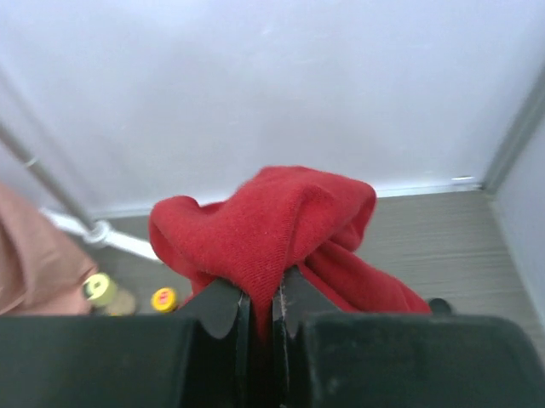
depth gap the surface at (x=271, y=123) vs the surface at (x=488, y=351) = 63.1 cm.
the surface at (x=271, y=123)–the surface at (x=272, y=263) distance = 58.4 cm.
lens-to-surface at (x=332, y=80) distance = 59.4 cm.
far object the surface at (x=272, y=263) vs the surface at (x=167, y=113) = The surface at (x=167, y=113).
the surface at (x=517, y=222) or the surface at (x=217, y=258) in front = The surface at (x=217, y=258).
